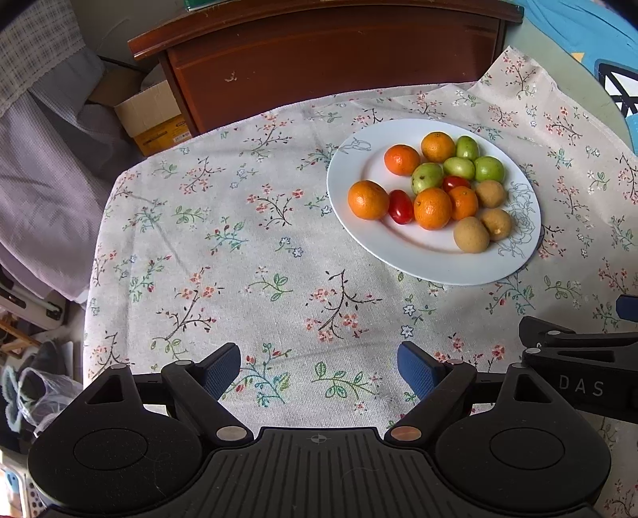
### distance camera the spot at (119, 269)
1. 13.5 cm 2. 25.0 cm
2

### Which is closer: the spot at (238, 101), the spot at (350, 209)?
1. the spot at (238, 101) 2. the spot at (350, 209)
2

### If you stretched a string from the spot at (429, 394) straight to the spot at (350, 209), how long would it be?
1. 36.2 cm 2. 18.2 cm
2

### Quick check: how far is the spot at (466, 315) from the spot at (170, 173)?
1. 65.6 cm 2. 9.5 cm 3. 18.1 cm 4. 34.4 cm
4

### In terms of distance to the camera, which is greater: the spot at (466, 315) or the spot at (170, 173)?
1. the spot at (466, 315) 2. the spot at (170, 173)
2

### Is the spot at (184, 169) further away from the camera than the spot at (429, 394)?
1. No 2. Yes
2

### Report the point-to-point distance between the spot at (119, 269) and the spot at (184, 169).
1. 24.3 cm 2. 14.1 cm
2

